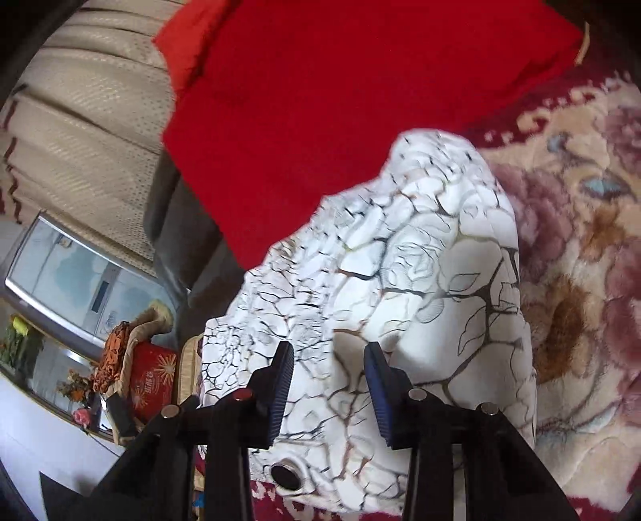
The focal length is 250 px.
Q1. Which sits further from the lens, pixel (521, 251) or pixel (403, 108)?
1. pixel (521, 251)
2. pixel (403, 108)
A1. 2. pixel (403, 108)

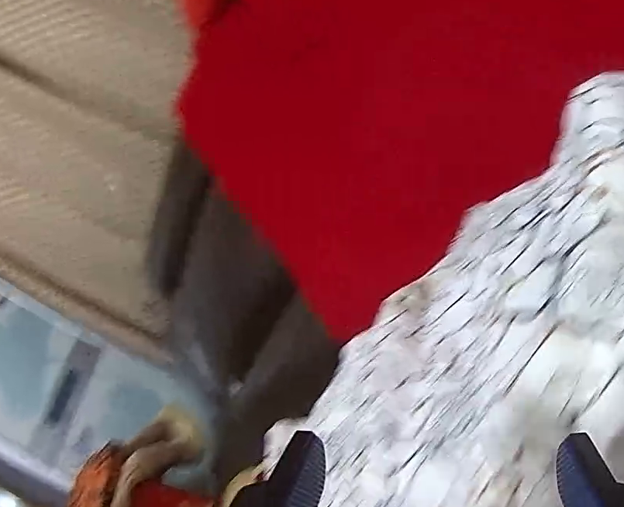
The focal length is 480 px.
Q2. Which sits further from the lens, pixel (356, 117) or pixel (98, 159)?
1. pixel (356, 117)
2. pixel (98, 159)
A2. 2. pixel (98, 159)

